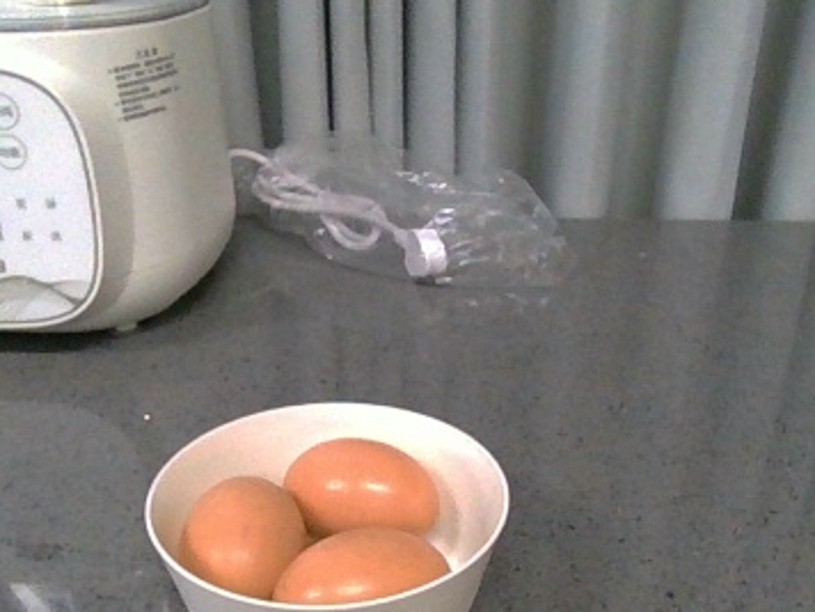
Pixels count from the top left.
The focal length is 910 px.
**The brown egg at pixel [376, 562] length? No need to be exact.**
The true length of the brown egg at pixel [376, 562], not its pixel size, is 5 centimetres.

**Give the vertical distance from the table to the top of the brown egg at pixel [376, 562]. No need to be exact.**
The top of the brown egg at pixel [376, 562] is 4 centimetres above the table.

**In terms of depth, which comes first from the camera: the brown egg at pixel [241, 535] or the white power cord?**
Looking at the brown egg at pixel [241, 535] and the white power cord, what sits nearer the lens is the brown egg.

